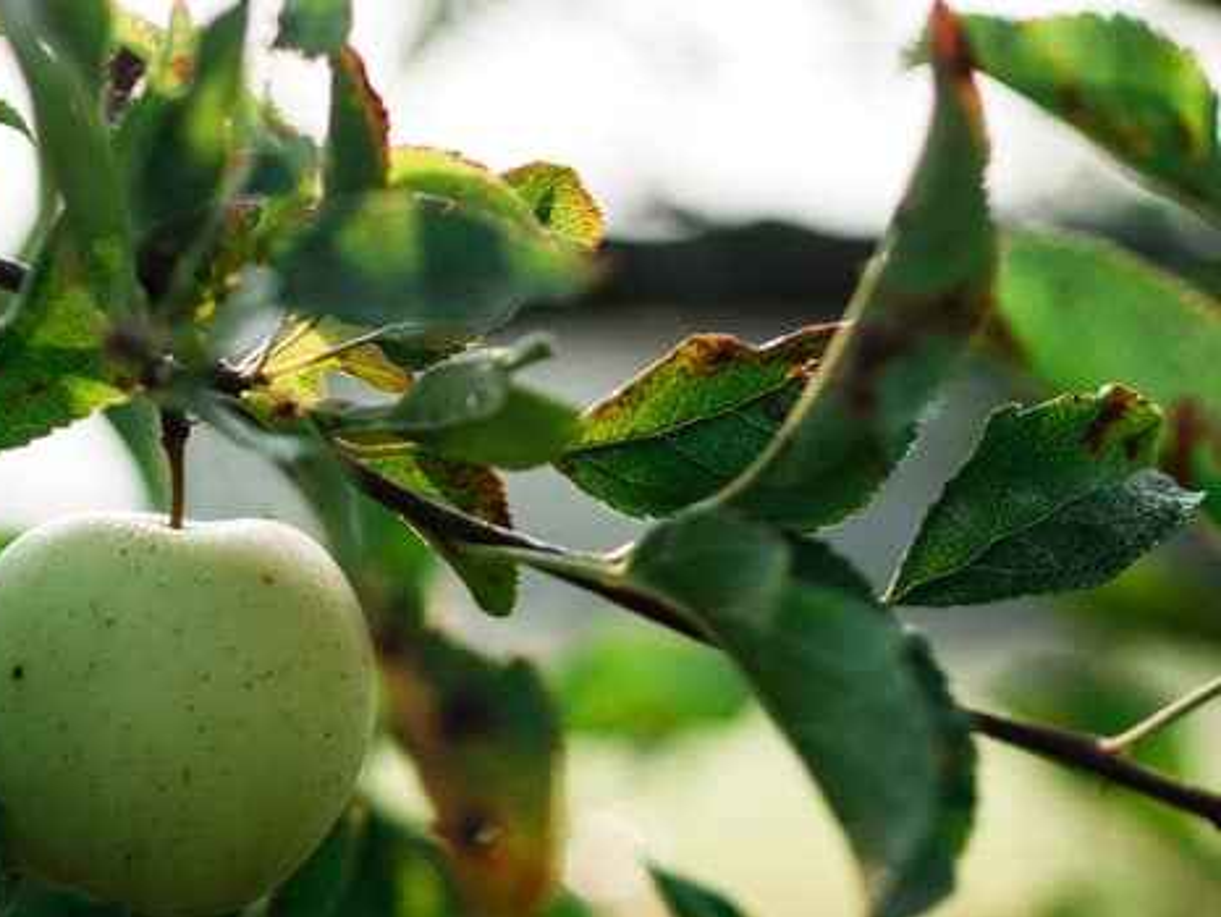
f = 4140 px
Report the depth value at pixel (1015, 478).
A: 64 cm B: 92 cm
A
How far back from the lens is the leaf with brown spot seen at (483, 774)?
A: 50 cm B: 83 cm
B
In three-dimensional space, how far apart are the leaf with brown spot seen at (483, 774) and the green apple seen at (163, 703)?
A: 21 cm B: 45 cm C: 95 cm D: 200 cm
A
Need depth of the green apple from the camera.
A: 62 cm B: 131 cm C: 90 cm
A
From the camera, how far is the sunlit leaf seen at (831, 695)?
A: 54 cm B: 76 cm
A
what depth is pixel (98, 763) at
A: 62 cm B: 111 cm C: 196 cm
A
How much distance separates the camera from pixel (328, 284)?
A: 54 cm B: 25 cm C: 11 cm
A
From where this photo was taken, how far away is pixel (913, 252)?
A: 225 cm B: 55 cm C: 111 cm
B
